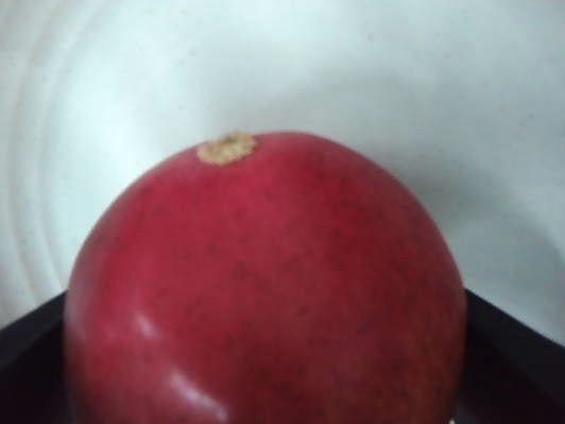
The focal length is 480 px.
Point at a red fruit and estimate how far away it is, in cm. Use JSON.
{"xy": [272, 285], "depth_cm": 6.6}
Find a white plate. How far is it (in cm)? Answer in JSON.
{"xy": [117, 40], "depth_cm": 13.3}
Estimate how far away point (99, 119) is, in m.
0.136
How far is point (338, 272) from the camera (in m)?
0.067
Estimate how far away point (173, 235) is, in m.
0.072
